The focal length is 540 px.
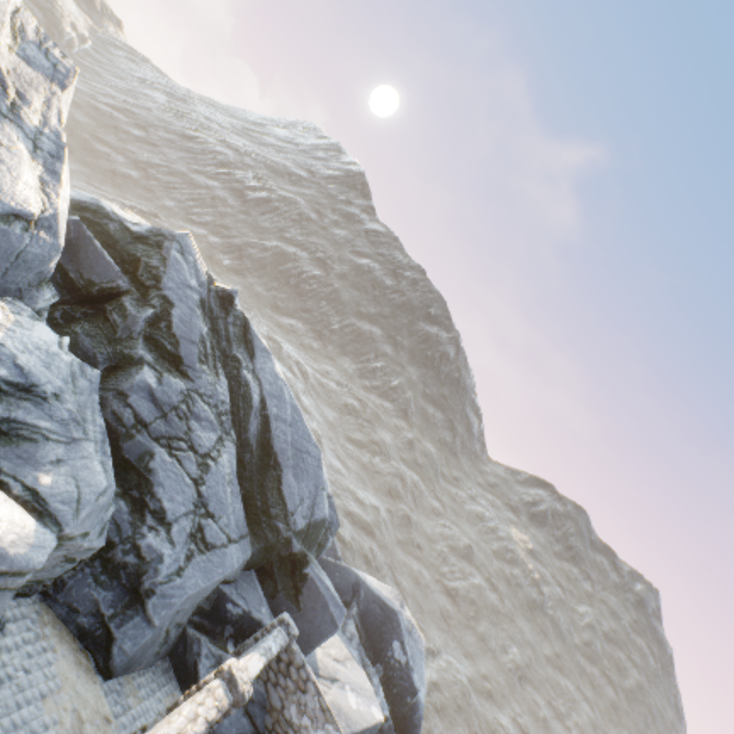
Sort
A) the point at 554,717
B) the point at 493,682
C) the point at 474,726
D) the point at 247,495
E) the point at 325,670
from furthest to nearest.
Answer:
the point at 554,717 → the point at 493,682 → the point at 474,726 → the point at 325,670 → the point at 247,495

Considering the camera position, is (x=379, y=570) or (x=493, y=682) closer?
(x=379, y=570)

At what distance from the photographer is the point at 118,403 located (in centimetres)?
1364

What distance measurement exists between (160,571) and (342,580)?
46.4 ft

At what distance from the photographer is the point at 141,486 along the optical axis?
13.5 meters

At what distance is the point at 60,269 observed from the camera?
50.1 feet

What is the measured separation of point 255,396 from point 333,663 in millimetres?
9881

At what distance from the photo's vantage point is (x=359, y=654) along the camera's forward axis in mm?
23450

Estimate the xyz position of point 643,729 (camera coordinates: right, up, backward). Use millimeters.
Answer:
(37658, -50213, -88910)

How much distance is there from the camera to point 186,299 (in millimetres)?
17035

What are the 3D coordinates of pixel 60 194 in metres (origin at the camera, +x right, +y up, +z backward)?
(-7.32, 4.10, -11.71)

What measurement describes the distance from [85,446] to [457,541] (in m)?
68.1

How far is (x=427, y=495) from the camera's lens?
78.7m

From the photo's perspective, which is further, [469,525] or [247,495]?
[469,525]

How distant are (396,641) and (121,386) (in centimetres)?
1752

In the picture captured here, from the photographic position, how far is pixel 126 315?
15.5m

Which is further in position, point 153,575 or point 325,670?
point 325,670

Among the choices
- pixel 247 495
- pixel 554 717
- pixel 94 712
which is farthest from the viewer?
pixel 554 717

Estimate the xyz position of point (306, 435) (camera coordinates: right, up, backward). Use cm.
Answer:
(-249, -254, -2122)

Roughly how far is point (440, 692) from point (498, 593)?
30787mm

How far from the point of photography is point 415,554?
202 feet

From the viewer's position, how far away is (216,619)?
16471 millimetres

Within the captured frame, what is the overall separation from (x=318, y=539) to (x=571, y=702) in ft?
213
